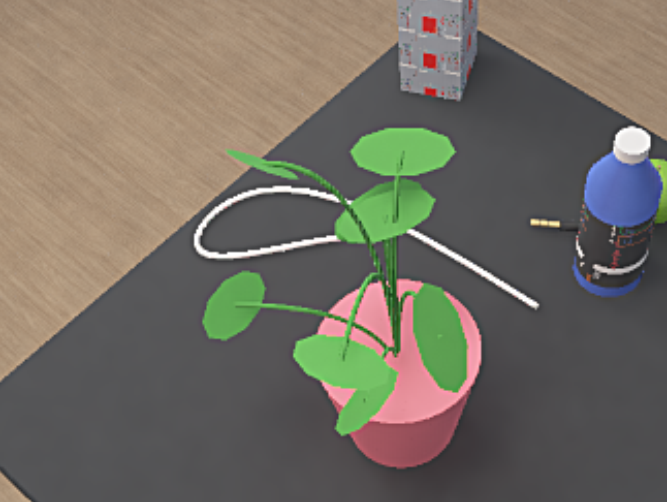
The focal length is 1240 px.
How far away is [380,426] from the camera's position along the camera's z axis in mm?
1017

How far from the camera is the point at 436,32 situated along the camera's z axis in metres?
1.298

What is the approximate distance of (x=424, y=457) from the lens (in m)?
1.104

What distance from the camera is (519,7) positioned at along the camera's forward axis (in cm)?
236.0

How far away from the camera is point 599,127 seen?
133.5 centimetres

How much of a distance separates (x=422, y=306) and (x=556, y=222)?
17.89 inches

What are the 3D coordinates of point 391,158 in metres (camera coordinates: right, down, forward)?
(0.042, -0.068, 0.915)

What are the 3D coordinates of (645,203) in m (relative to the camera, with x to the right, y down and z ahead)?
(0.276, -0.042, 1.099)

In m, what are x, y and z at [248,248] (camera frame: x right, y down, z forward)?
(-0.087, -0.002, 1.277)

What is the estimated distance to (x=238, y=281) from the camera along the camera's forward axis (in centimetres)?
101.5

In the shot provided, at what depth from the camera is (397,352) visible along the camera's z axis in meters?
1.042

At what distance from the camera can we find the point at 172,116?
2268 mm

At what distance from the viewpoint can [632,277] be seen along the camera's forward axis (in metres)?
1.192
